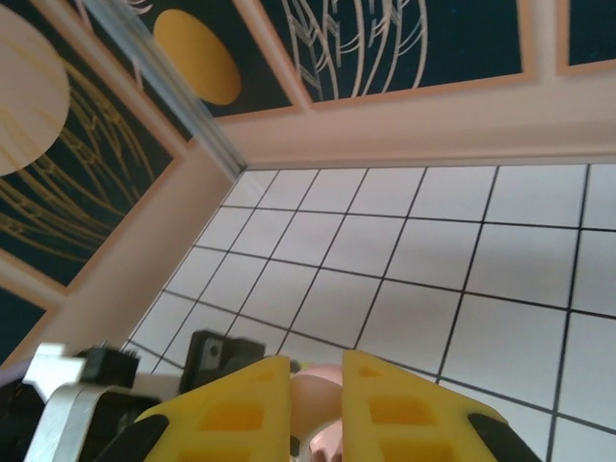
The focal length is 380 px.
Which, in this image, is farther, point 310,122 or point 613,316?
point 310,122

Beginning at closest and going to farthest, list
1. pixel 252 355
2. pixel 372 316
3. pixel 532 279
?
pixel 252 355, pixel 532 279, pixel 372 316

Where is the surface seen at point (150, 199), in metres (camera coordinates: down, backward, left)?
(-0.068, -0.729, 0.302)

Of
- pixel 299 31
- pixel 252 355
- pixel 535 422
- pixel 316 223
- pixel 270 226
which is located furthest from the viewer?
pixel 270 226

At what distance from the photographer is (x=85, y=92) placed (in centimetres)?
62.4

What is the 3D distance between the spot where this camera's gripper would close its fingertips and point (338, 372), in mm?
6

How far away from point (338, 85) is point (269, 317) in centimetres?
35.7

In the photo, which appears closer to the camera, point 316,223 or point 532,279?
point 532,279

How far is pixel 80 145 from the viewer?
0.626 metres

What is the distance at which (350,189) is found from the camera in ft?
2.046

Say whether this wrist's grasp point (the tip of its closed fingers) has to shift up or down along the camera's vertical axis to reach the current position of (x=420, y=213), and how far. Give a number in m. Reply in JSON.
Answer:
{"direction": "up", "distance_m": 0.064}

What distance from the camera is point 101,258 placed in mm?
667

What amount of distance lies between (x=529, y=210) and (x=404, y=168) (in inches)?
7.76

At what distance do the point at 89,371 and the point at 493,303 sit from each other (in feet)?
1.246

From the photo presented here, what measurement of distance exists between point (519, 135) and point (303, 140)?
36.0 centimetres

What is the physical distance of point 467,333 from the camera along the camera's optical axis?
0.396m

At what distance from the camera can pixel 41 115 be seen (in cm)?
58.1

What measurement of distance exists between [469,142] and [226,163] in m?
0.512

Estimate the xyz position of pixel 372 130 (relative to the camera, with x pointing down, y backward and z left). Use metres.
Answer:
(-0.169, -0.614, -0.104)

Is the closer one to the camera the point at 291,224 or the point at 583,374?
the point at 583,374

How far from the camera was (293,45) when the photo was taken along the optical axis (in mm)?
549

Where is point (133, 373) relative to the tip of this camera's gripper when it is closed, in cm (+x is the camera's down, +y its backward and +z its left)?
(2.7, -7.5, 8.0)

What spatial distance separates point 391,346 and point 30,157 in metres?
0.590

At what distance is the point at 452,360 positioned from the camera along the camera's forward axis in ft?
1.267

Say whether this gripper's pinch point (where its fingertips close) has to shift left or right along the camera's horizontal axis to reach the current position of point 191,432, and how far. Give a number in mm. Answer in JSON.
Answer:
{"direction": "left", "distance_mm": 20}

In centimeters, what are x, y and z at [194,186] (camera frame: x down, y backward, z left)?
(-10.3, -80.3, 23.8)

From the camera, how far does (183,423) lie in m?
0.062
